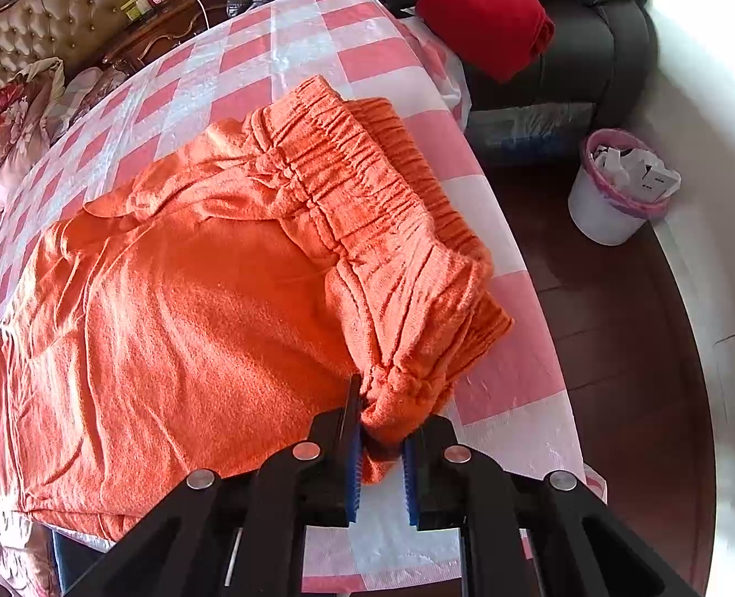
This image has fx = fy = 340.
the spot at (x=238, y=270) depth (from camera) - 0.140 meters
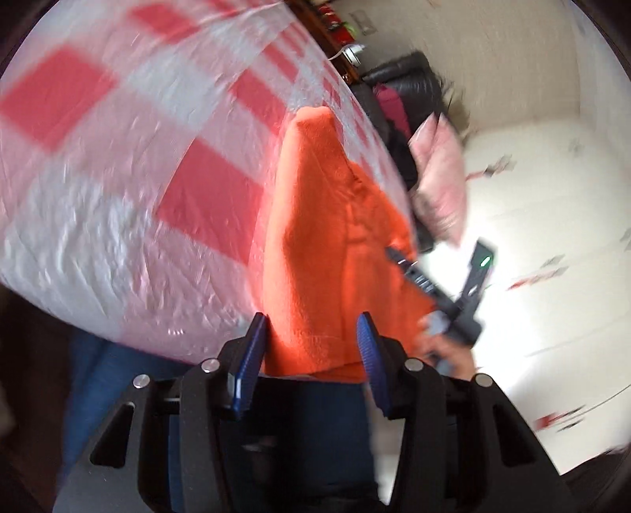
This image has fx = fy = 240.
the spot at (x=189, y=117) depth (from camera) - 0.120 meters
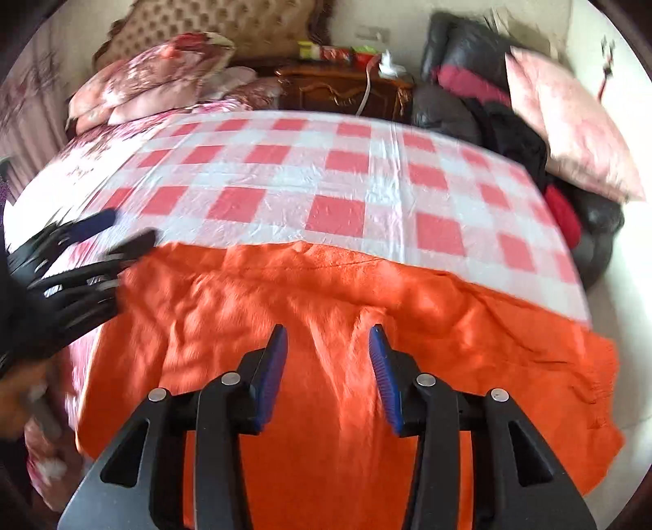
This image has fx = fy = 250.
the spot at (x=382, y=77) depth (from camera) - 0.766 meters
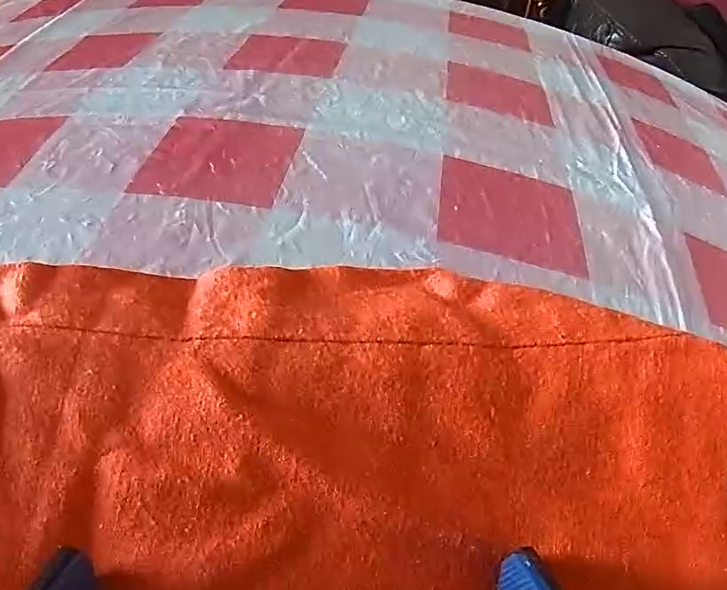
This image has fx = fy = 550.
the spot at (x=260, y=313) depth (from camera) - 0.131 meters
